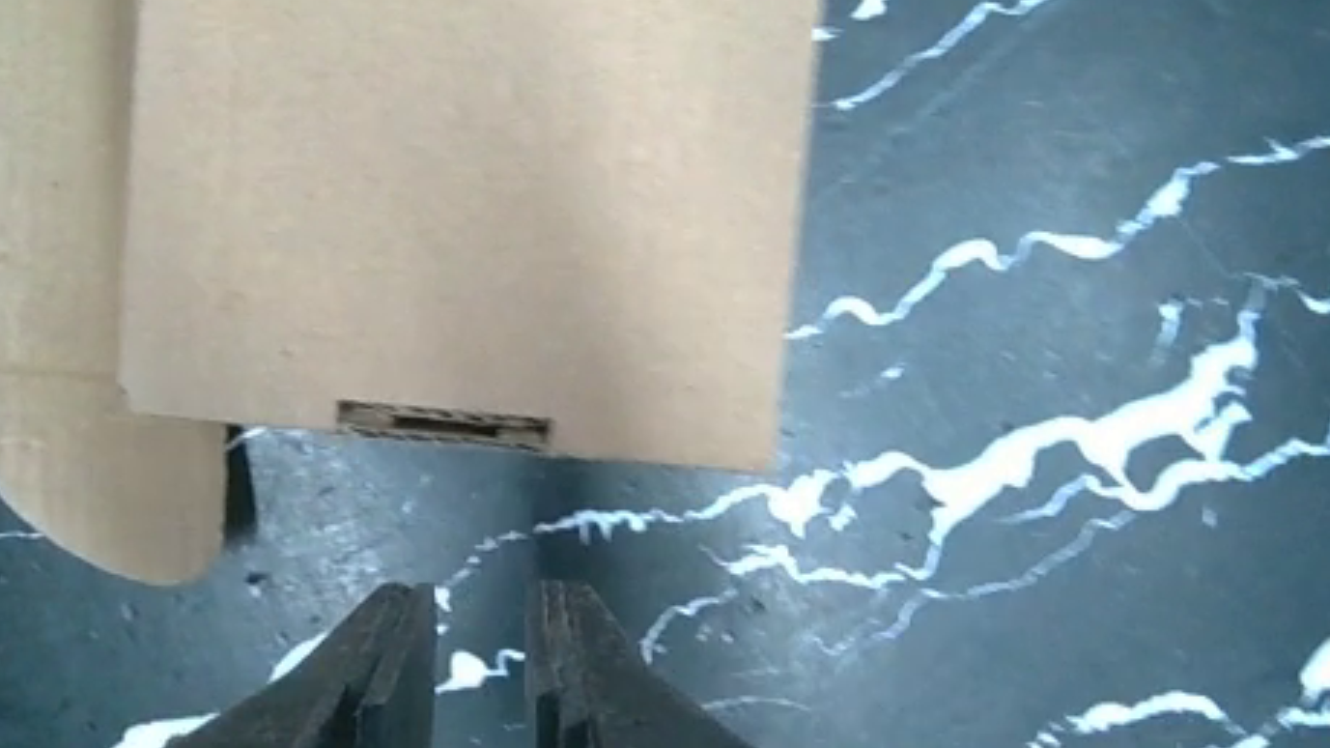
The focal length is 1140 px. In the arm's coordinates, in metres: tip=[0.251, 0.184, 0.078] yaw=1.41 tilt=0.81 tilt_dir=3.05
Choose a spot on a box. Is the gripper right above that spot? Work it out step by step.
Box: at (450, 91)
Going straight down, the gripper lands at: (505, 540)
Error right in the image ≈ -0.005 m
Error up in the image ≈ 0.067 m
Image right, in the arm's axes = (cos(yaw), sin(yaw)) = (cos(1.41), sin(1.41)) = (0.160, 0.987)
Image up, in the arm's axes = (-sin(yaw), cos(yaw)) = (-0.987, 0.160)
Move = error right × image right + error up × image up = -0.005 × (0.160, 0.987) + 0.067 × (-0.987, 0.160) = (-0.067, 0.006) m
Goal = tip + move = (0.251, 0.184) + (-0.067, 0.006) = (0.184, 0.190) m
Distance to move = √((-0.067)² + 0.006²) = 0.067 m
Lined up (within 0.02 m)? 0.067 ≥ 0.02, so no
